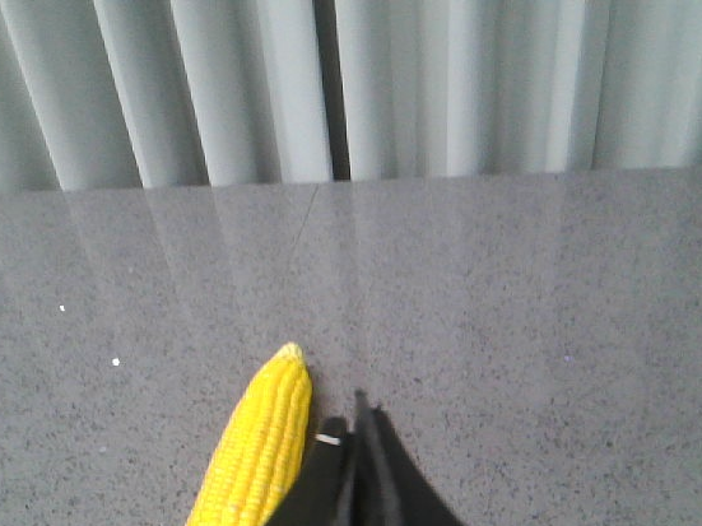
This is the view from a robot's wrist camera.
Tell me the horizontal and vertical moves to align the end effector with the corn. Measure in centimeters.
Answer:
5.1 centimeters to the left, 12.7 centimeters down
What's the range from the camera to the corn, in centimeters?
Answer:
32.5 centimeters
